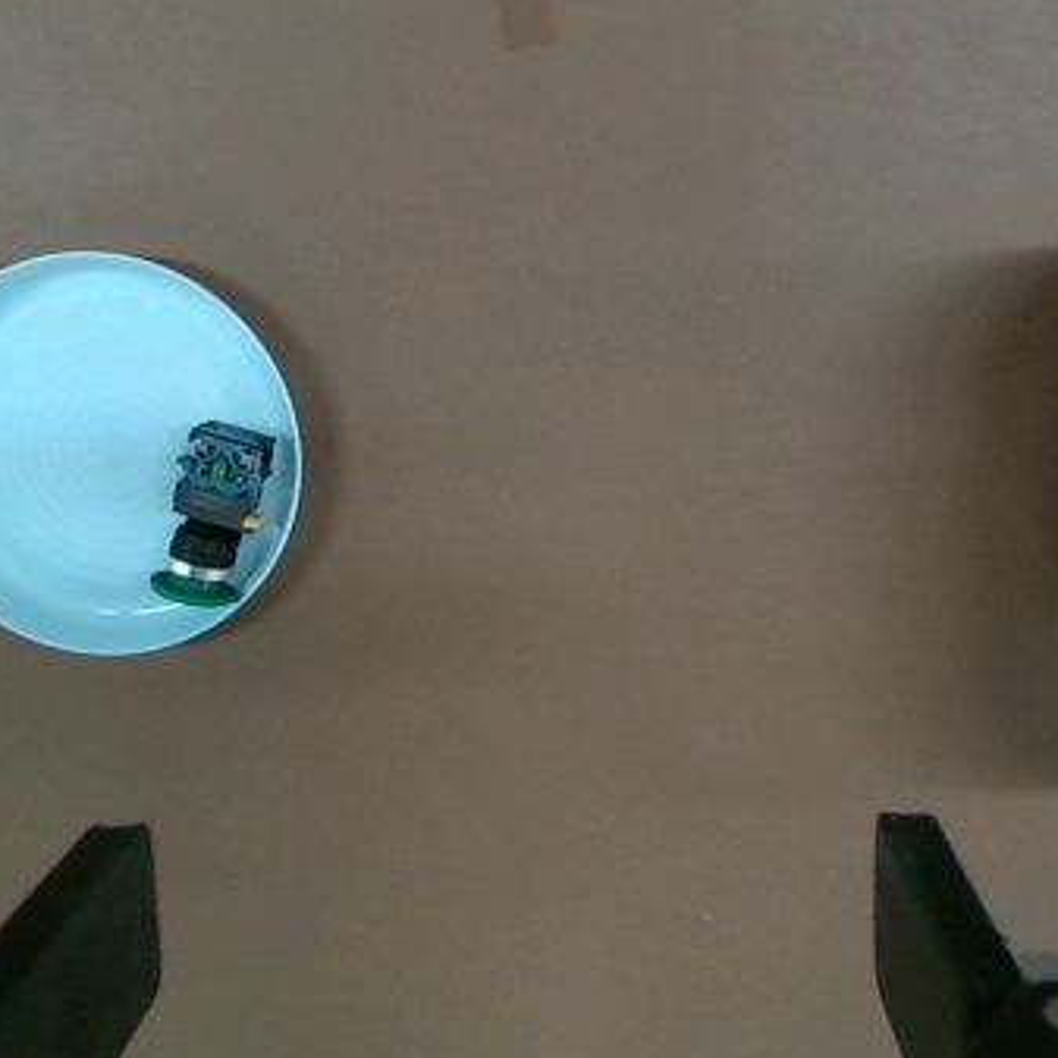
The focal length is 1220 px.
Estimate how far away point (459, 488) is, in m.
0.563
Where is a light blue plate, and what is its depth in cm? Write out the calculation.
Location: (58, 390)
Edge pixels: (97, 255), (97, 651)
Size in pixels = 651 - 255 = 396 px
True size ≈ 18.2 cm
Distance from the camera = focal length · true size / size in pixels = 1220 · 18.2 / 396 = 56.1 cm
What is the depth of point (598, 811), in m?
0.583
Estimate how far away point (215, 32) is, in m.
0.538
